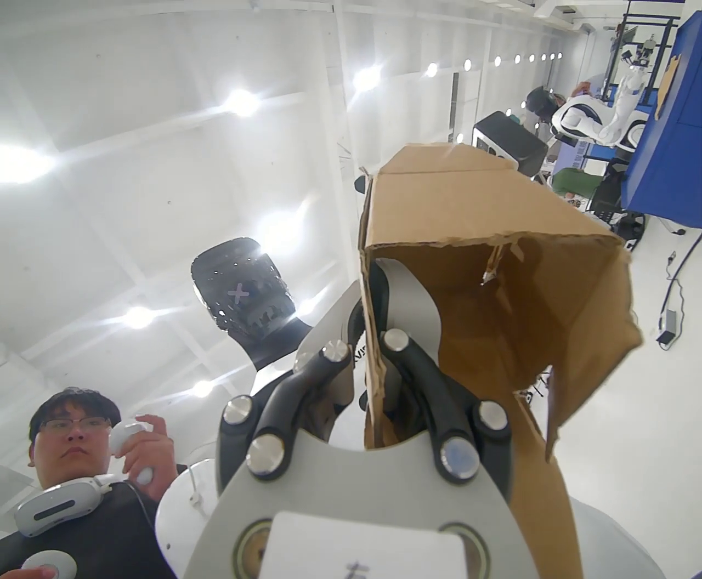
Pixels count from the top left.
Prompt: What's the distance to point (635, 81) from the camera position (centimetres)? Answer in a sentence.
Response: Point (635, 81) sits about 133.1 cm away.

Prompt: Tell me if point (364, 482) is nearer to the camera than 4 cm.
Response: Nope

Prompt: What distance is point (604, 124) from the camera at (centimetres)? Answer in a sentence.
Response: The camera is 152.0 cm from point (604, 124).

Prompt: Tell me the depth offset from point (329, 524) to point (298, 416). Answer in centimetres. Tell me briefly.
Response: Something like 2.3 cm.

